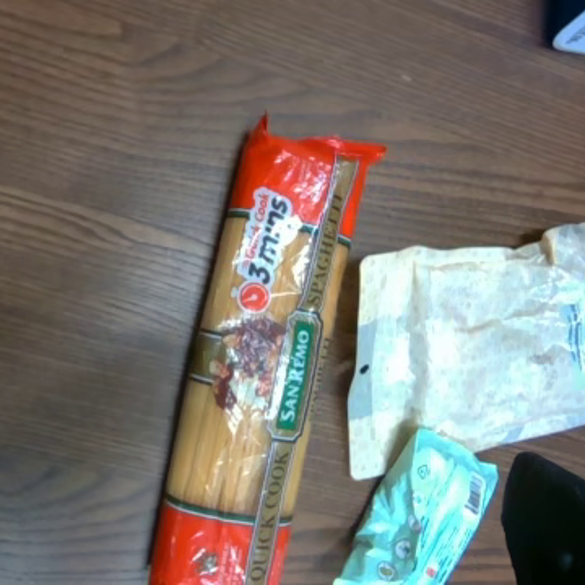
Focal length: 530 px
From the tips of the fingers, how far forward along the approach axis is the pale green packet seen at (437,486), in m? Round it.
0.18 m from the fingertips.
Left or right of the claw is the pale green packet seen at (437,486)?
Right.
